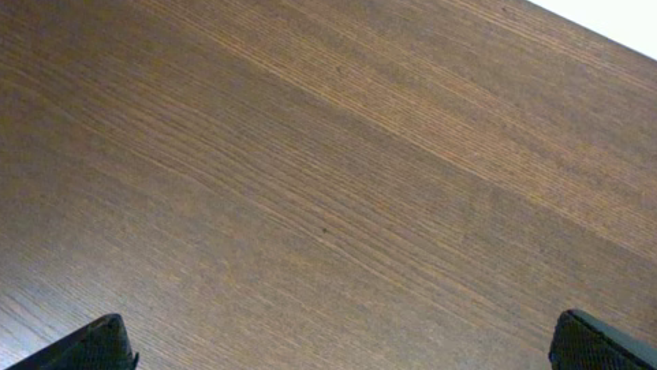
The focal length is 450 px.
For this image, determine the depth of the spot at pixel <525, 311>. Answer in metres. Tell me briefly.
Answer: From the lens, the spot at pixel <525, 311> is about 0.335 m away.
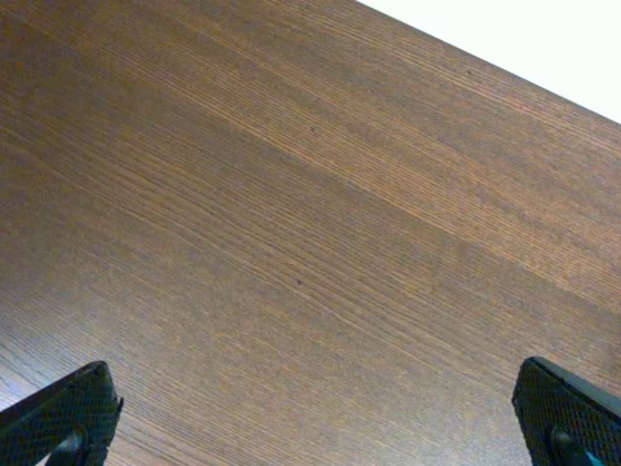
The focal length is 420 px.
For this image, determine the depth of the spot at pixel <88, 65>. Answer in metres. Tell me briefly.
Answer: From the lens, the spot at pixel <88, 65> is about 0.372 m away.
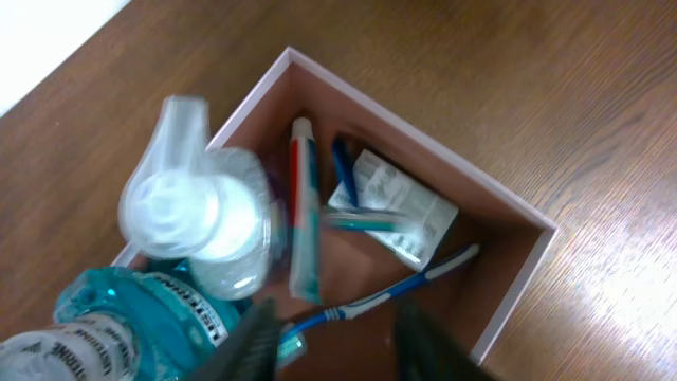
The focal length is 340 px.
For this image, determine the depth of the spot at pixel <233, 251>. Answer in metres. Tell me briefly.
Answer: From the lens, the spot at pixel <233, 251> is about 0.163 m away.
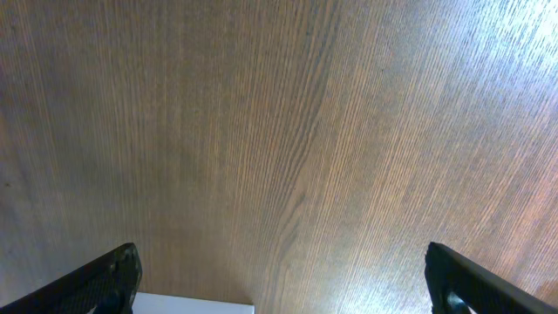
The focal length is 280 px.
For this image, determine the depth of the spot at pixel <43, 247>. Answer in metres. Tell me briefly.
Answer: From the lens, the spot at pixel <43, 247> is about 0.363 m away.
